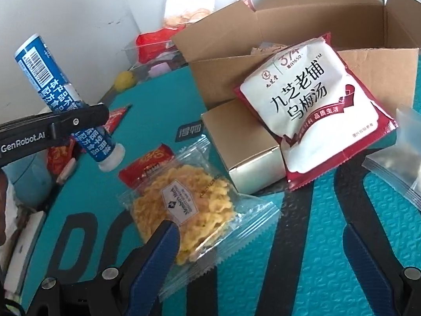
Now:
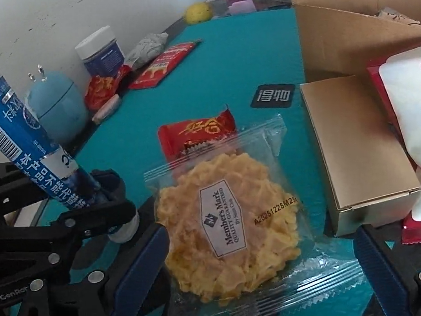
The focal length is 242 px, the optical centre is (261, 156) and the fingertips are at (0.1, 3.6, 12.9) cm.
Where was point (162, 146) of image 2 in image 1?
[123, 181]
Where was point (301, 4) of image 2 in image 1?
[192, 61]
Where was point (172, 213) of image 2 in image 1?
[145, 210]
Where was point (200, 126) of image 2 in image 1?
[149, 156]
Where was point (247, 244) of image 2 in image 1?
[198, 210]
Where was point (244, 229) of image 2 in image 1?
[194, 203]
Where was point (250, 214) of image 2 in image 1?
[196, 194]
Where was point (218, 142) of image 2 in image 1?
[165, 163]
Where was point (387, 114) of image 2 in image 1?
[253, 114]
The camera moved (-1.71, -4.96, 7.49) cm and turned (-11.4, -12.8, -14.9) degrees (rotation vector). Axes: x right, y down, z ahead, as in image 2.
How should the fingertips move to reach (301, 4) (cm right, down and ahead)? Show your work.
Same point in image 1: (192, 61)
Lens distortion: too large to triangulate
Estimated depth ≈ 15.5 cm
Right of the camera ≈ 3.0 cm
Down from the camera ≈ -11.5 cm
From the fingertips = (right, down, depth) - fingertips = (3.0, -11.5, 15.5) - (0.1, 3.6, 12.9) = (2.9, -15.1, 2.6) cm
Between the fingers? no
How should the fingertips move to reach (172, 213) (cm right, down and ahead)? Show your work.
Same point in image 1: (145, 210)
Lens distortion: significant, but it mostly cancels in the depth
With the camera's turn undone = (145, 210) rotated by (11.4, 12.8, 14.9) degrees = (204, 137)
Shift in y = 137 - 213 = -76 px
Pixels from centre = 137 - 156 = -19 px
Depth = (focal length * move down - pixels from centre * move ahead) / shift = (242 * (-4.96) - (-19) * 7.49) / (-76) = (-1200.32 - (-142.31)) / (-76) = -1058.01 / (-76) = 13.9 cm
Right of the camera ≈ -5.5 cm
Down from the camera ≈ 3.5 cm
From the fingertips = (right, down, depth) - fingertips = (-5.5, 3.5, 13.9) - (0.1, 3.6, 12.9) = (-5.6, -0.1, 1.0) cm
Between the fingers? no
